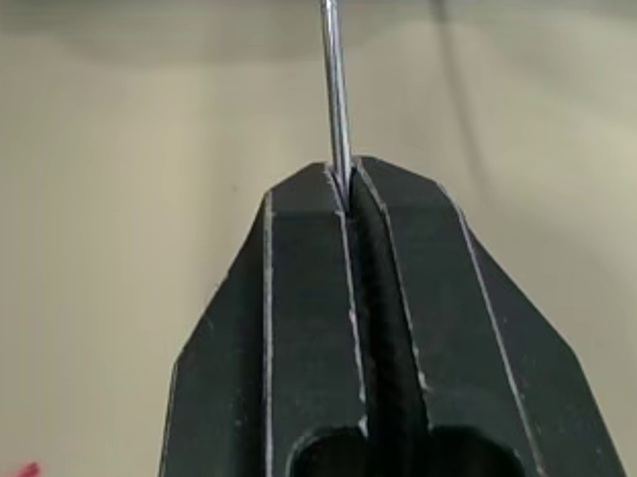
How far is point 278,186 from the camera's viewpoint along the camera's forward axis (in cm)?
8.2

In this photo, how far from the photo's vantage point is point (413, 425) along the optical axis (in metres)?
0.063

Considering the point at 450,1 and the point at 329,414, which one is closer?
the point at 329,414

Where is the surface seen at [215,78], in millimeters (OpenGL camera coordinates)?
(-20, 31, -152)

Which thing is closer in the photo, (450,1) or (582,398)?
(582,398)

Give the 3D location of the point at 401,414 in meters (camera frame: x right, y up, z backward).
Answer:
(0.006, -0.014, -0.065)

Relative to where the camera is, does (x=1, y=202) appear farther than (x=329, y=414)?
Yes

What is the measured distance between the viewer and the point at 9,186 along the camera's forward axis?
14.8 cm

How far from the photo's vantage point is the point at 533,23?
6.24 inches

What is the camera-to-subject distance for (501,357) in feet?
0.216

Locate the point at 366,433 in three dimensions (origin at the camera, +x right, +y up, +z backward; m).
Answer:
(0.003, -0.014, -0.060)

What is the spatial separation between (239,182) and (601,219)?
69 mm

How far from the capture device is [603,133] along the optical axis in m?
0.158

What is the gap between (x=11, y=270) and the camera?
14.6cm

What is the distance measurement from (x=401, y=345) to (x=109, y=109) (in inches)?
3.98

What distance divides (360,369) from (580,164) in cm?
10.8

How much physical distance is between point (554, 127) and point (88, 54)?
9.2 cm

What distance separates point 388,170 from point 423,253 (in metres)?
0.017

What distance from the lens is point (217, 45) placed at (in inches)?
6.02

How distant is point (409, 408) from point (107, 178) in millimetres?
100

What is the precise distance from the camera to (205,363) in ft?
0.213
